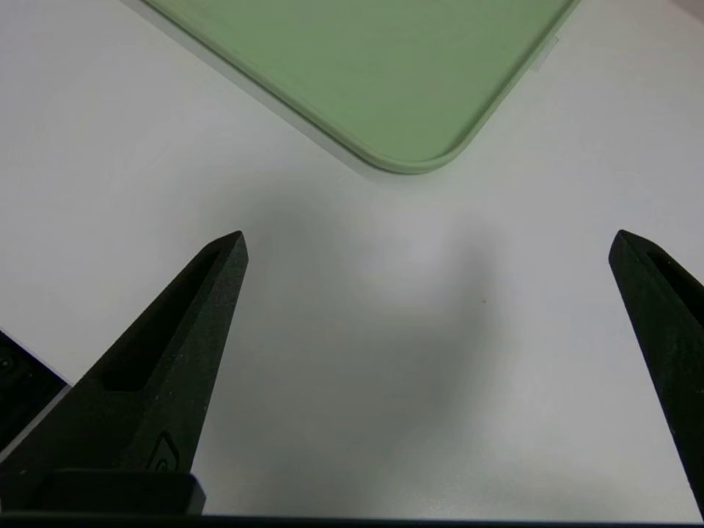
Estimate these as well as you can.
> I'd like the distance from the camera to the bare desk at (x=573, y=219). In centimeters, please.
Somewhere near 22.4 cm.
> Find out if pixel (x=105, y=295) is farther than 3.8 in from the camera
yes
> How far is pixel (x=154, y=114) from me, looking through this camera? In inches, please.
I'd estimate 8.6 in.
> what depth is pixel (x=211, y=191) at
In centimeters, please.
Around 21.0 cm.
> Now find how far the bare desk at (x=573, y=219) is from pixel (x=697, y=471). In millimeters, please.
approx 168 mm
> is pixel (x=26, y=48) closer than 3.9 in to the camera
no
